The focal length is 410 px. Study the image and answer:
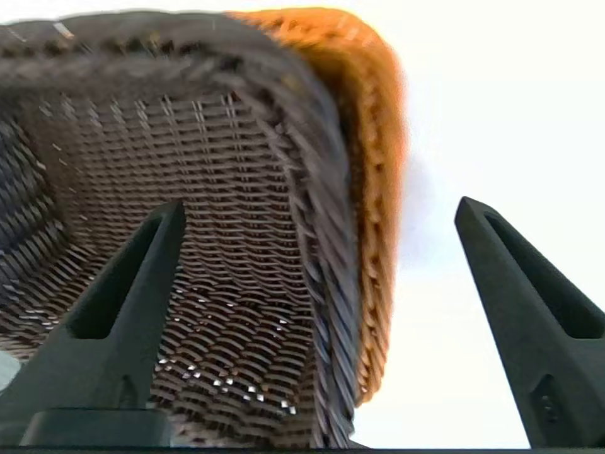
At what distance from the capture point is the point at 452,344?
315 millimetres

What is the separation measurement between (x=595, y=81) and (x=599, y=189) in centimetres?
6.2

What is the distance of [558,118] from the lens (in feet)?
0.81

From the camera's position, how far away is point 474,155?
268 millimetres

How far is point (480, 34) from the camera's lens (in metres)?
0.25

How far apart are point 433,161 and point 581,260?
0.362 feet

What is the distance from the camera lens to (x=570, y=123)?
9.60 inches

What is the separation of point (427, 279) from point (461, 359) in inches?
2.73

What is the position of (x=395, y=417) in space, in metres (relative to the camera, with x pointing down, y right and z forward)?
(0.166, 0.080, 0.355)

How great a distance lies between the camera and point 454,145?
0.27m

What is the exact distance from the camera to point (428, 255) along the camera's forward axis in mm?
300

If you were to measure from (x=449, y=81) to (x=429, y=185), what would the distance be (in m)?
0.07

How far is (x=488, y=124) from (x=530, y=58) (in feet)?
0.14

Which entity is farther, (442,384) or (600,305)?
(442,384)

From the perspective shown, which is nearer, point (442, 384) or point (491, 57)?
point (491, 57)

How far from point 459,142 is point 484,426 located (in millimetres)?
223

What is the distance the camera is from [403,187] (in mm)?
292

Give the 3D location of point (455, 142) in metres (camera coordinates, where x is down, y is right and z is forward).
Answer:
(-0.055, 0.100, 0.270)

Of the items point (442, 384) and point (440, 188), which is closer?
point (440, 188)

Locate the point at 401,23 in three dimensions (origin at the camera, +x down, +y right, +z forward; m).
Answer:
(-0.129, 0.062, 0.260)

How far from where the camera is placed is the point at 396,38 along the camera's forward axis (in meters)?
0.26
